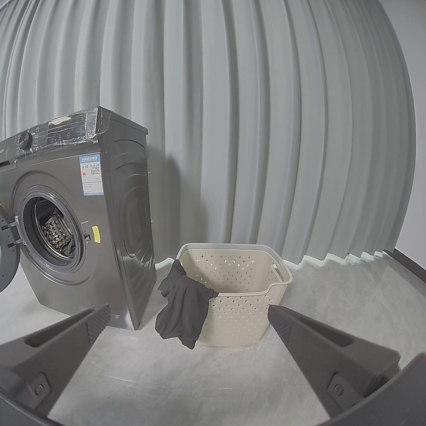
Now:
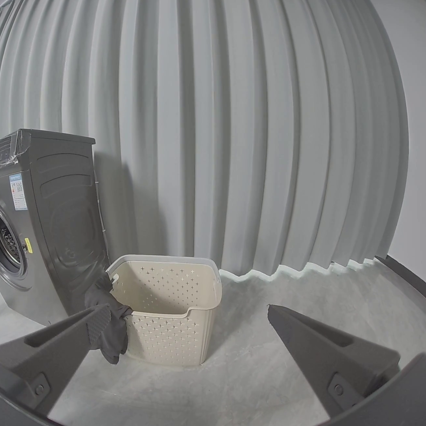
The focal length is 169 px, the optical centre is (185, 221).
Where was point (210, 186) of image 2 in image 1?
[253, 181]
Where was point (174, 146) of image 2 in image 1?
[222, 143]
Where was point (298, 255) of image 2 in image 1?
[321, 246]
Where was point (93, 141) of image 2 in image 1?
[146, 131]
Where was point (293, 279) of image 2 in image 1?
[316, 268]
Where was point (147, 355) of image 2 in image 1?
[214, 338]
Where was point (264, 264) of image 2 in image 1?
[292, 254]
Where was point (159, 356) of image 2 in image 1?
[225, 337]
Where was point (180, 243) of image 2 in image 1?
[222, 235]
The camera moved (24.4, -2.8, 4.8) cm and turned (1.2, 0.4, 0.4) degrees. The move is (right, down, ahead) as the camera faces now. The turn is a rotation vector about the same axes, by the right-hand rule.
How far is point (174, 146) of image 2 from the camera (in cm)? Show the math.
In image 1: (222, 143)
Lens distortion: too large to triangulate
Depth ≈ 82.3 cm
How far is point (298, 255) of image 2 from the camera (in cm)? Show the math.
In image 1: (321, 246)
Lens distortion: too large to triangulate
Depth ≈ 100.8 cm
